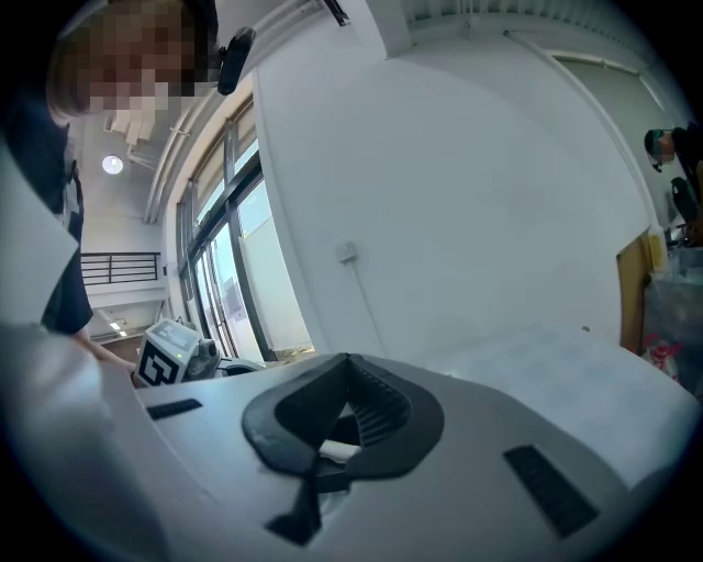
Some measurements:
Would you say the spot at pixel [293, 299] lies more than 2400 millimeters from where the camera is? Yes or no? No
depth from camera for the spot at pixel [260, 271]
(in mm) Just the number. 1469
Verify: the spot at pixel [349, 235] has smaller depth from the camera than the spot at pixel [470, 220]. Yes or no? No
The spot at pixel [315, 296] is how far from the camera? (in mm) Just the number. 856
How far is the spot at pixel [334, 287] from me, looking through this camera? (in mm) Just the number. 814
What's the z-distance of the spot at pixel [325, 126] from the camera? (in mm) Just the number. 792
How far is the spot at pixel [470, 220] from the spot at pixel [349, 235]? (in mm) Just the number. 528
